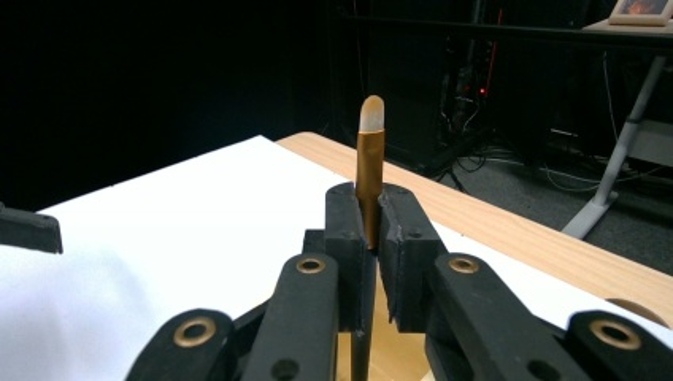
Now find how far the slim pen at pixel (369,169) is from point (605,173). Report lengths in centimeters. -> 158.5 cm.
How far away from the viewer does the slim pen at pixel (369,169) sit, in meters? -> 0.098 m.
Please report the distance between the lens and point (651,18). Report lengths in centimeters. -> 86.7 cm.
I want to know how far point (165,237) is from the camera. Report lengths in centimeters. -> 38.4 cm.
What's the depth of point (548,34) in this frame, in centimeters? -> 81.8 cm.
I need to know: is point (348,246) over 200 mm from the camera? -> No.
